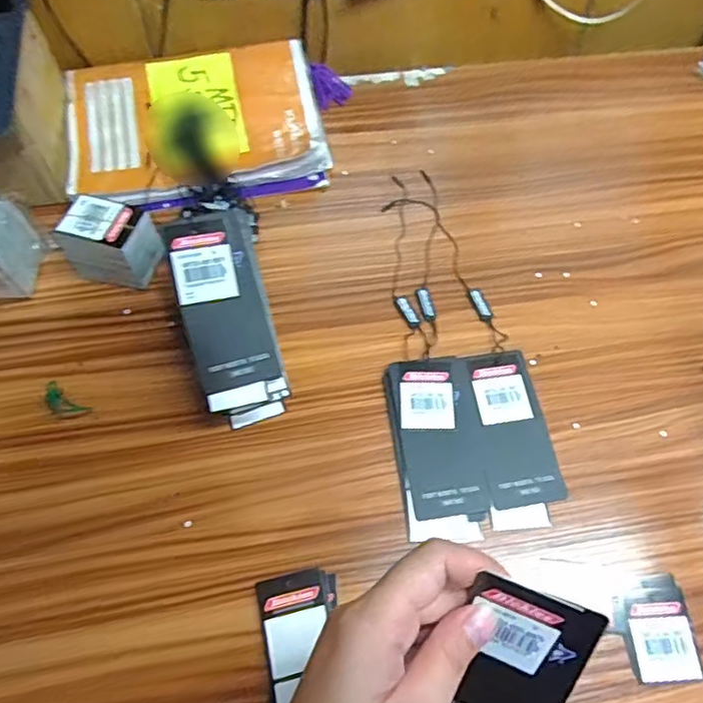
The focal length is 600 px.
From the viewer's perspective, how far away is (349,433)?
1.327 feet

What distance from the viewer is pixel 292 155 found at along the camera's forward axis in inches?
19.42

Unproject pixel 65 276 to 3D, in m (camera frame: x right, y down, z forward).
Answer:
(-0.216, -0.056, 0.470)

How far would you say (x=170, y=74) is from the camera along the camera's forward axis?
53.5 centimetres

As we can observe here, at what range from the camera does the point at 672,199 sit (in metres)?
0.492

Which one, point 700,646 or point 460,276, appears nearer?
point 700,646

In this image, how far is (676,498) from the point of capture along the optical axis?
37.6 cm

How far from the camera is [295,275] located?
45.4 cm

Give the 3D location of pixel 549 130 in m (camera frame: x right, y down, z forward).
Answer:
(0.177, -0.197, 0.529)

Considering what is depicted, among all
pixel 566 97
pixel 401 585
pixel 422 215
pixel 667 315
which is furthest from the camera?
pixel 566 97

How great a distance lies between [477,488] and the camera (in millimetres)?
377

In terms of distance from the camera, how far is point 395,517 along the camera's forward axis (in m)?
0.372

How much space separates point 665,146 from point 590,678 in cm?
43.8

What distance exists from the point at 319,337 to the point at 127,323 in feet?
0.463

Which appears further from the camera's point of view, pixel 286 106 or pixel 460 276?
pixel 286 106

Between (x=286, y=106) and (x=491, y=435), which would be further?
(x=286, y=106)

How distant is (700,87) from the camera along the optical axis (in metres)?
0.551

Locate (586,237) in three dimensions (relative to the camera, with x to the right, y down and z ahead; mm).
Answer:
(190, -92, 475)

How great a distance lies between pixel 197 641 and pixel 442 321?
0.852ft

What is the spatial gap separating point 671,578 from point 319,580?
212mm

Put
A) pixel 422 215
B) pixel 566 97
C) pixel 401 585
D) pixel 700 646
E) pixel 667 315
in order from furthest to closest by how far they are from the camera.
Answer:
pixel 566 97
pixel 422 215
pixel 667 315
pixel 700 646
pixel 401 585

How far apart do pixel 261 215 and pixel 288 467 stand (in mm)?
208

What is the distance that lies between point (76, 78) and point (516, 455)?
18.67 inches
